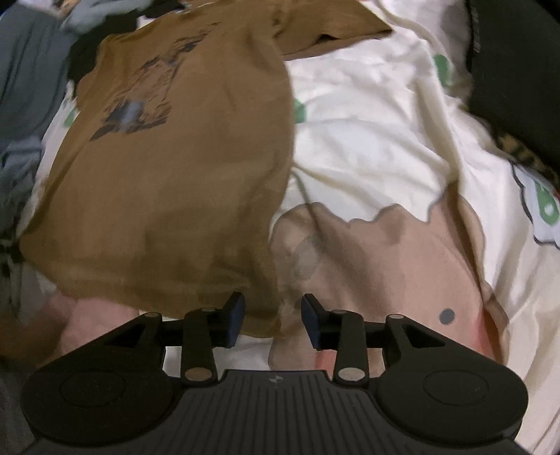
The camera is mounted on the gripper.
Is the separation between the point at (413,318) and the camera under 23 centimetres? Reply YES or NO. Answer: YES
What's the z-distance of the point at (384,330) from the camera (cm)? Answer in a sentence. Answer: The point at (384,330) appears at a camera distance of 8.6 centimetres.
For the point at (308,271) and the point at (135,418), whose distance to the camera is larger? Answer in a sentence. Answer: When the point at (308,271) and the point at (135,418) are compared by camera distance, the farther is the point at (308,271).
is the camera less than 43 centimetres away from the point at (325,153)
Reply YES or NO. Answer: YES
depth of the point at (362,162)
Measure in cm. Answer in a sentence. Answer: In this image, the depth of the point at (362,162) is roughly 18.8 centimetres.
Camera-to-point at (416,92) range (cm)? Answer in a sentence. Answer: The image puts the point at (416,92) at a depth of 18.6 centimetres.
